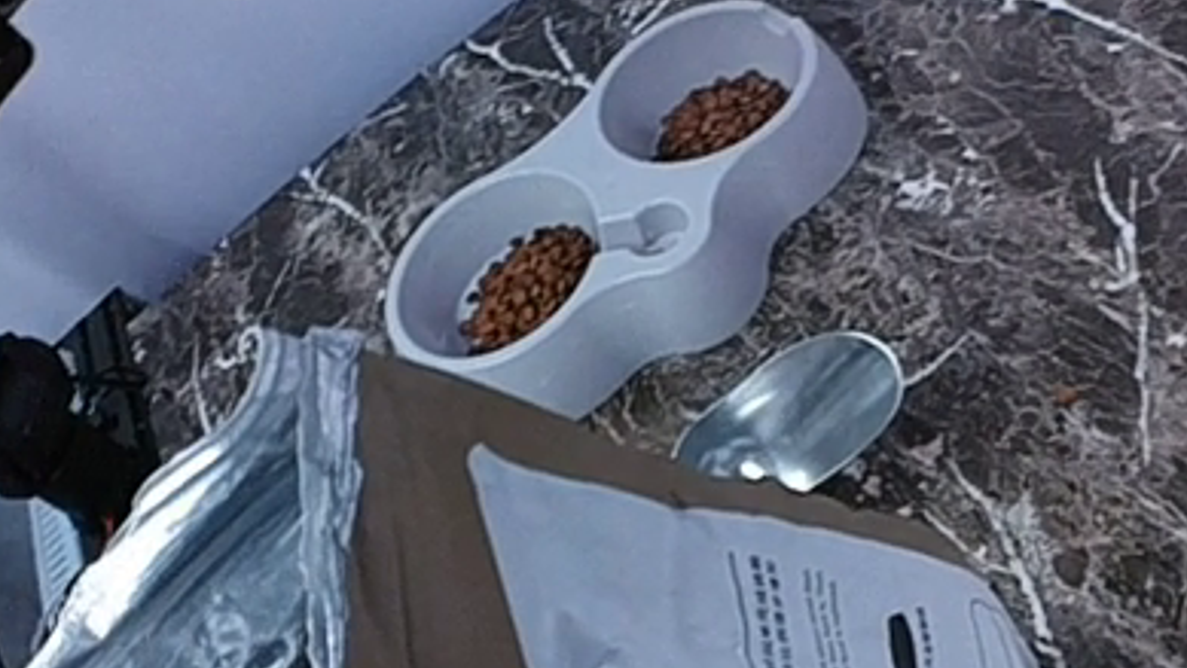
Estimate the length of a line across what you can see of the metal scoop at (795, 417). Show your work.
Real size ≈ 5.5 cm
Endpoints: (755, 370), (838, 467)
Apparent size = √((838 − 755)² + (467 − 370)²) = 128 px
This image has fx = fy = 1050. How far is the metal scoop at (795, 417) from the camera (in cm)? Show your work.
Depth = focal length × real size / apparent size = 1050 × 5.5 / 128 = 45.1 cm
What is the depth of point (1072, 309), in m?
0.453
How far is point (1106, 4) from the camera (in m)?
0.540
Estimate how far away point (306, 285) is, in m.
0.701
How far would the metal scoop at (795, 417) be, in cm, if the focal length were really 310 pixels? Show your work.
Depth = focal length × real size / apparent size = 310 × 5.5 / 128 = 13.3 cm
